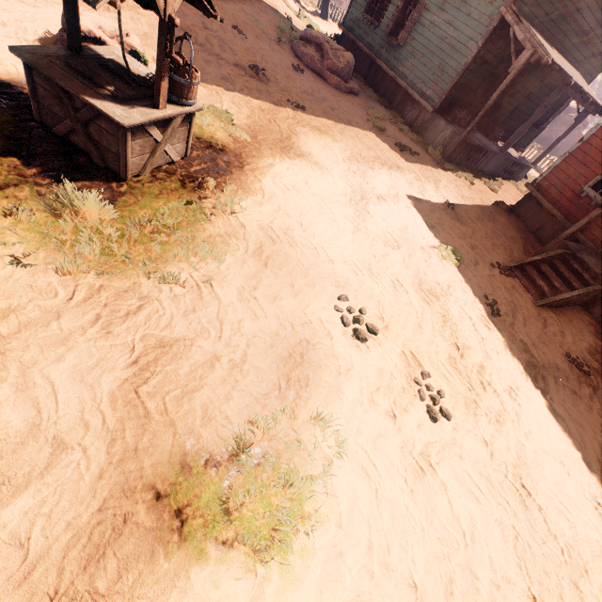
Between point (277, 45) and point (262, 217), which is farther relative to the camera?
point (277, 45)

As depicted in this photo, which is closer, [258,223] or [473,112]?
[258,223]

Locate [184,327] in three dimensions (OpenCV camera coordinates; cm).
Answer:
(-116, 27, 302)

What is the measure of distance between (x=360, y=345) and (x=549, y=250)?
25.3 feet

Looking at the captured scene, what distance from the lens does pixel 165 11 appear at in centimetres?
308

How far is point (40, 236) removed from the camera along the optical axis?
3027mm

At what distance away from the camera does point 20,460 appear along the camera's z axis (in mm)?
2002

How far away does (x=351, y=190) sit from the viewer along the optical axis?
6484mm

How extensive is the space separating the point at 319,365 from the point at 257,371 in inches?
29.2

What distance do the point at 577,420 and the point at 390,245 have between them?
13.8 feet

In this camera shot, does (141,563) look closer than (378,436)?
Yes

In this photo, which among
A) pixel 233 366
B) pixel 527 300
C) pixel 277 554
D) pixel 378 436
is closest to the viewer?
pixel 277 554

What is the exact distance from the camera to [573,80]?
9797 millimetres

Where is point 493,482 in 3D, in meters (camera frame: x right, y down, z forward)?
(2.22, 2.09, 3.48)

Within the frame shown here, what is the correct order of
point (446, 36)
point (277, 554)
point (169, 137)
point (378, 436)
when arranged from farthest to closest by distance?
point (446, 36) > point (169, 137) > point (378, 436) > point (277, 554)

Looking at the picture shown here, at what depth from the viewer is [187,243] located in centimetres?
359

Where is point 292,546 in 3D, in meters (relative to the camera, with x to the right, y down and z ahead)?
(-0.07, 1.87, 2.29)

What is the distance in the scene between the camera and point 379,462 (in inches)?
119

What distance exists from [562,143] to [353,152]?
37.2 metres

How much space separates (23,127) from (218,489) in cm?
486

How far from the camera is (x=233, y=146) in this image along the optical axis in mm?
5680

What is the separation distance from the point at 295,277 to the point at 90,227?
93.2 inches

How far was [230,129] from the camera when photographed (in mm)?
5953
